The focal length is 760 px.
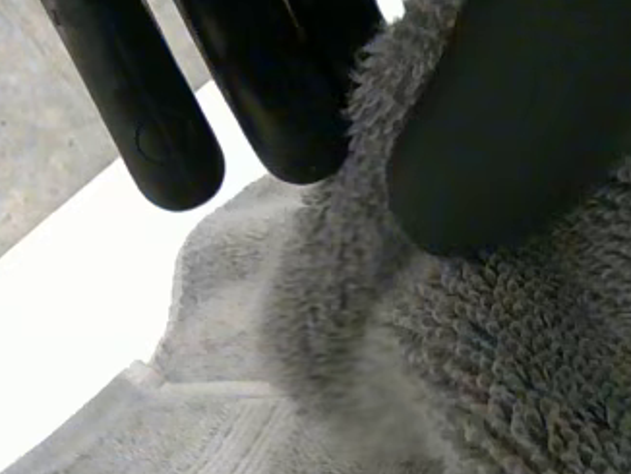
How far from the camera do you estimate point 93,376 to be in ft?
1.639

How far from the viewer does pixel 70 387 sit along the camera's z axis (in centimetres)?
50.1

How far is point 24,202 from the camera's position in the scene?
704 mm

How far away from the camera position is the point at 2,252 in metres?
0.704

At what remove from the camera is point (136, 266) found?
57.1 centimetres
